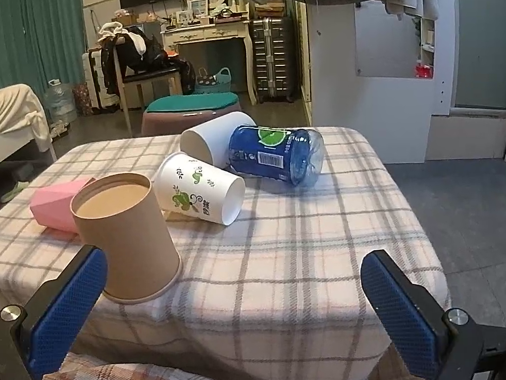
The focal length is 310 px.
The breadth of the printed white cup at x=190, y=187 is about 6.0 cm.
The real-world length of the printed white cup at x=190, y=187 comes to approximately 10.1 cm.
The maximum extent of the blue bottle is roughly 12.1 cm.
